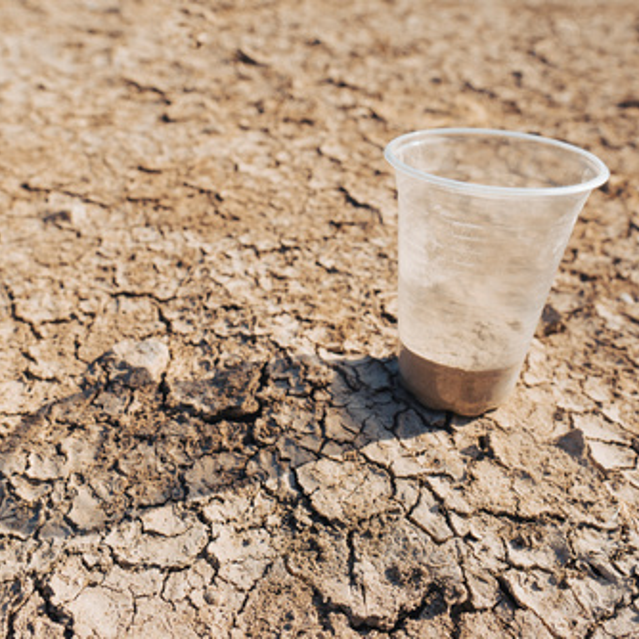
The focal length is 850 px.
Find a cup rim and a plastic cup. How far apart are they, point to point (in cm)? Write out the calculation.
Cup rim: at (490, 186), depth ≈ 25.3 cm
Plastic cup: at (481, 255), depth ≈ 26.9 cm
Offset in the image plane ≈ 1.9 cm
Depth offset = 26.9 − 25.3 = 1.6 cm
Straight-line distance = √(offset in the image plane² + depth offset²) = √(1.9² + 1.6²) = 2.5 cm
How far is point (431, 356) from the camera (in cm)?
29.2
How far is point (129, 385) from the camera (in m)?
0.312
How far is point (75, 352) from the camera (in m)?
0.324
